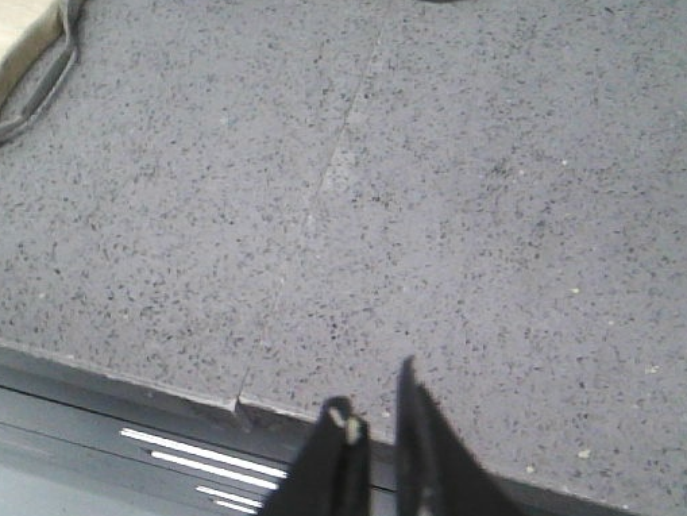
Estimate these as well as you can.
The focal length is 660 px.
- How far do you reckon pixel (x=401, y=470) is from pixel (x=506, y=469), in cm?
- 15.6 centimeters
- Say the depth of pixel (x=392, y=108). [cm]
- 34.8 centimeters
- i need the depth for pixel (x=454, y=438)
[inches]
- 3.8 inches
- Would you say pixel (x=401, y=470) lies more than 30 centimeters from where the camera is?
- No
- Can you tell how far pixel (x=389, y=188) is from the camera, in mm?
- 324 millimeters
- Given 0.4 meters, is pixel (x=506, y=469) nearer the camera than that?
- Yes
